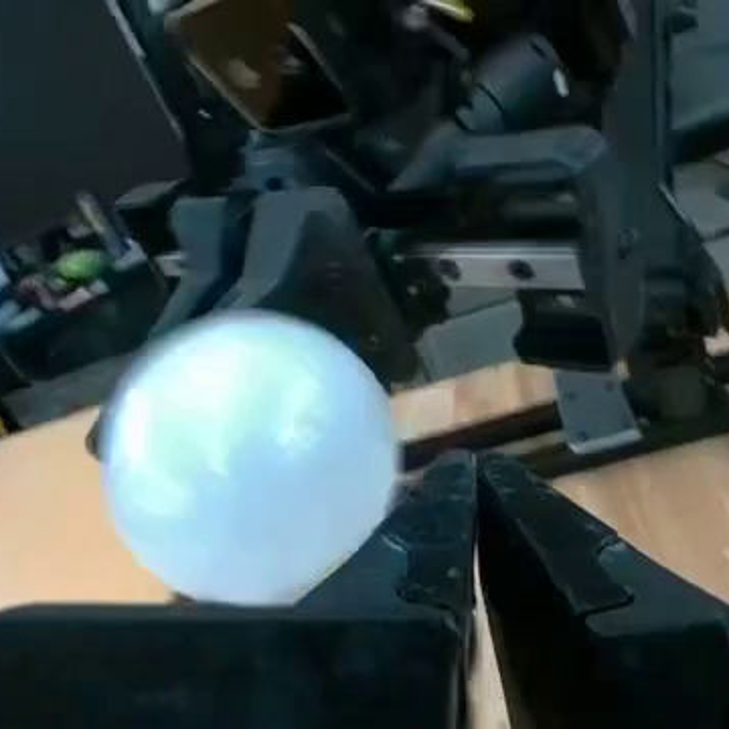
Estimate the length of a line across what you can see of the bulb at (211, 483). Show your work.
True size ≈ 5.7 cm
Endpoints: (132, 551), (359, 359)
Apparent size = √((359 − 132)² + (551 − 359)²) = 297 px
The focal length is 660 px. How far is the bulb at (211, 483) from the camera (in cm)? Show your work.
Depth = focal length × true size ÷ apparent size = 660 × 5.7 ÷ 297 = 12.7 cm
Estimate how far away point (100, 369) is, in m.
3.287
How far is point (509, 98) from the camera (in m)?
0.211
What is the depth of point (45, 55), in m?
2.823
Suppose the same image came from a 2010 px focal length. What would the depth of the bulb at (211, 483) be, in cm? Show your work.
Depth = focal length × true size ÷ apparent size = 2010 × 5.7 ÷ 297 = 38.6 cm
